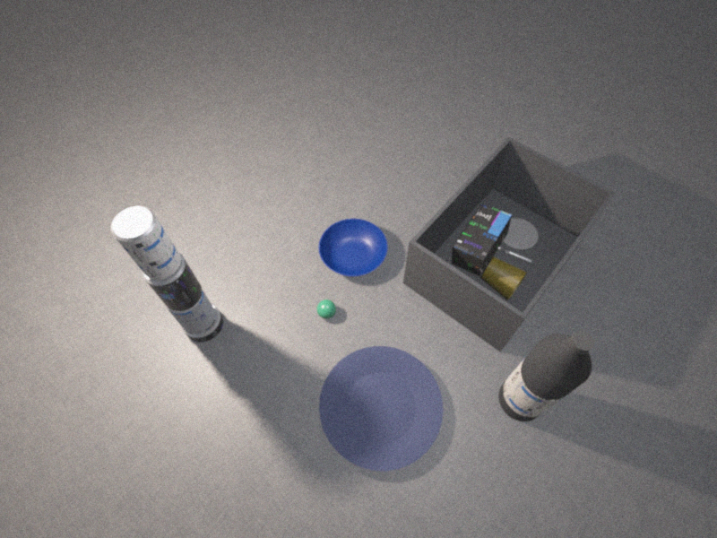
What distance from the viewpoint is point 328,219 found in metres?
1.169

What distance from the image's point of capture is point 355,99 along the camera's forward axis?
139.5cm

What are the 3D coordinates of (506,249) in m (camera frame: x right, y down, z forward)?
(0.355, -0.046, 1.114)

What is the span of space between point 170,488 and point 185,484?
0.028 meters

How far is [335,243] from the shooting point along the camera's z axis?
111.9 centimetres

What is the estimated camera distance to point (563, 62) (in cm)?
147.7

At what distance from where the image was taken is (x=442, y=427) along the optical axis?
90.8cm

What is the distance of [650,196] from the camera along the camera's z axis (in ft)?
3.924

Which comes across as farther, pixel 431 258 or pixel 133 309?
pixel 133 309

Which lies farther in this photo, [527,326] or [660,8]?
[660,8]

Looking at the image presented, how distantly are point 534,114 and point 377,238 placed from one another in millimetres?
651

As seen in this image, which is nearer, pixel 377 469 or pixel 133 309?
pixel 377 469

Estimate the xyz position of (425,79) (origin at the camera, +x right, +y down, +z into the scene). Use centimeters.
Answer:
(20.6, -58.6, 144.1)

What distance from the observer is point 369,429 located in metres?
0.903

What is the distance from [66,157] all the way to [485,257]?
1.152m

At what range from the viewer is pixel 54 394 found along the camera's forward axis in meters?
0.948

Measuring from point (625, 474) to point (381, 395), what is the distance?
0.471m
